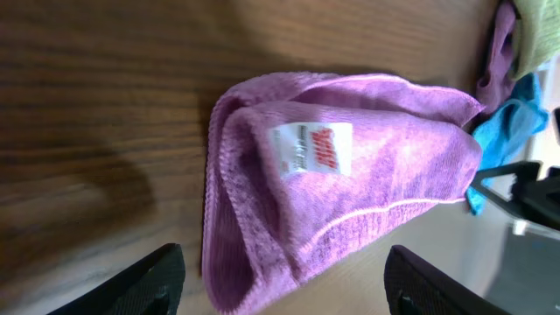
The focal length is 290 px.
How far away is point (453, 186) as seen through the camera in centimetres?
27.5

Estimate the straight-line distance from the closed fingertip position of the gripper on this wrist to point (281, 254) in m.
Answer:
0.033

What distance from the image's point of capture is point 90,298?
2.31 inches

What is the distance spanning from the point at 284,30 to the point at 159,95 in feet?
0.225

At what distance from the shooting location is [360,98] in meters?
0.182

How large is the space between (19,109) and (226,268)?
9.4cm

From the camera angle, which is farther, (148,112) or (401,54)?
(401,54)

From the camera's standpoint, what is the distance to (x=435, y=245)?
0.379 m

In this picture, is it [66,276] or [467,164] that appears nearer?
[66,276]

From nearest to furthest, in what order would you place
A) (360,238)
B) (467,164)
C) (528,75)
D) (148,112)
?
1. (148,112)
2. (360,238)
3. (467,164)
4. (528,75)

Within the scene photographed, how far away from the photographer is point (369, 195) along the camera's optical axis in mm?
185

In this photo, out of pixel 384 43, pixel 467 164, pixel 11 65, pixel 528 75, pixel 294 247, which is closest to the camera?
pixel 11 65

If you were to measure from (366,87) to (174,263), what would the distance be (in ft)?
0.489

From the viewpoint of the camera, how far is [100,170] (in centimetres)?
9.2

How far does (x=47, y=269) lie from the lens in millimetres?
86

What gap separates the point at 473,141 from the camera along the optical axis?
0.289 m

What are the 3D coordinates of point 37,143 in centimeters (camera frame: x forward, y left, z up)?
(8.0, 7.0, 0.4)

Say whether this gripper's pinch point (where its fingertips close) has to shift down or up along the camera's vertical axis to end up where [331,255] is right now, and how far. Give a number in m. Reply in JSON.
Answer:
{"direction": "down", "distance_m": 0.019}

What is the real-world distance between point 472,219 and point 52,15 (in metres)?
0.624

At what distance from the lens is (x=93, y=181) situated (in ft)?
0.298

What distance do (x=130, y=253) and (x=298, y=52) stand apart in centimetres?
11.6

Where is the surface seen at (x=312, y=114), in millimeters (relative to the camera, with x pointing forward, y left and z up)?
(119, -13, 18)

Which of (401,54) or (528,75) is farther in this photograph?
(528,75)

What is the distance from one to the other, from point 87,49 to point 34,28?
0.039 ft

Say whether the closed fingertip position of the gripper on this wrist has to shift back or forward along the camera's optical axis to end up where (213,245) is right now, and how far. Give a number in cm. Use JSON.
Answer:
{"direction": "forward", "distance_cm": 2.9}

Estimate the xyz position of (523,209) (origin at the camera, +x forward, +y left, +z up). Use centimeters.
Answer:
(30.7, -26.3, -5.7)

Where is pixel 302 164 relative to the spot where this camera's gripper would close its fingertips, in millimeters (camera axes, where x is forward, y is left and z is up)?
(17, -9, 31)
